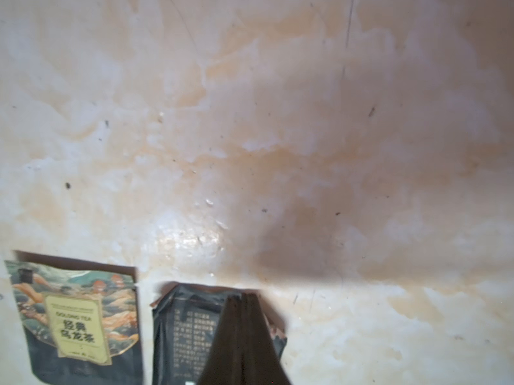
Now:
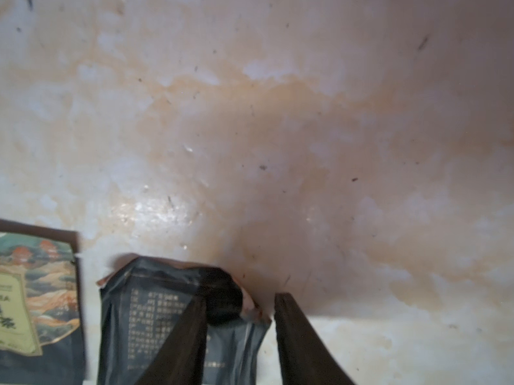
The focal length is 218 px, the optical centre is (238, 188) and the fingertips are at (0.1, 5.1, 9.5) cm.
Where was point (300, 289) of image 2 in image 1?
[308, 306]
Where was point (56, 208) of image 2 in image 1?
[121, 250]
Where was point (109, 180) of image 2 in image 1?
[156, 228]
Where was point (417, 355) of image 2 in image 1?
[429, 366]
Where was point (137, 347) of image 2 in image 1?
[180, 357]
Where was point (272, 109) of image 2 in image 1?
[266, 169]
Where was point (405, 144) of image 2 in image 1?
[374, 183]
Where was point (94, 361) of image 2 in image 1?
[148, 371]
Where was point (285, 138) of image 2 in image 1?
[278, 188]
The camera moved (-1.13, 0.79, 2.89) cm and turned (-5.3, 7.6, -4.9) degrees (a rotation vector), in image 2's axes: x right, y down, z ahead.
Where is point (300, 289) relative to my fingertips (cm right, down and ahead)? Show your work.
In image 1: (308, 306)
Lens distortion: small
Without the rotation = (308, 306) rotated by (5.3, -7.6, 4.9) degrees = (266, 282)
Disparity in x = 266 - 300 = -34 px
Pixels from centre = 266 - 238 = 28 px
Depth = (focal length × move right - pixels from centre × move ahead) / disparity = (218 × (-1.13) - 28 × 2.89) / (-34) = (-246.34 - 80.92) / (-34) = -327.26 / (-34) = 9.6 cm
Right of the camera ≈ 2.7 cm
Down from the camera ≈ 4.2 cm
From the fingertips = (right, down, depth) - fingertips = (2.7, 4.2, 9.6) - (0.1, 5.1, 9.5) = (2.6, -0.9, 0.1) cm
Between the fingers? maybe
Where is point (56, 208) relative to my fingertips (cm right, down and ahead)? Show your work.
In image 1: (121, 250)
Lens distortion: small
Without the rotation = (121, 250) rotated by (5.3, -7.6, 4.9) degrees = (79, 221)
Disparity in x = 79 - 56 = 23 px
Pixels from centre = 79 - 238 = -159 px
Depth = (focal length × move right - pixels from centre × move ahead) / disparity = (218 × (-1.13) - (-159) × 2.89) / 23 = (-246.34 - (-459.51)) / 23 = 213.17 / 23 = 9.3 cm
Right of the camera = (x - centre x) × depth / focal length = (56 - 238) × 9.3 / 218 = -7.8 cm
Down from the camera = (y - centre y) × depth / focal length = (208 - 188) × 9.3 / 218 = 0.9 cm
From the fingertips = (right, down, depth) - fingertips = (-7.8, 0.9, 9.3) - (0.1, 5.1, 9.5) = (-7.9, -4.2, -0.2) cm
Between the fingers? no
